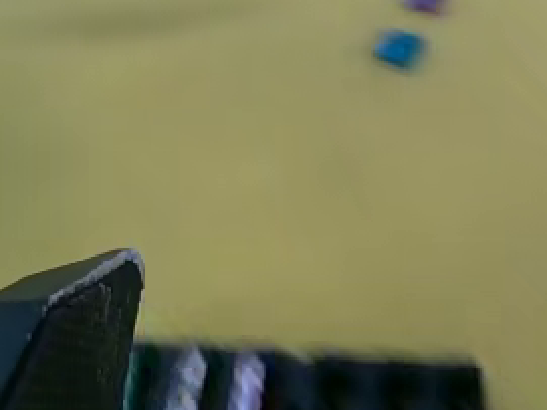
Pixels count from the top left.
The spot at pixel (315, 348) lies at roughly 22.0cm from the camera.
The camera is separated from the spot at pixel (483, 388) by 17.8cm.
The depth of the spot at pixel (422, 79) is 30.2cm.
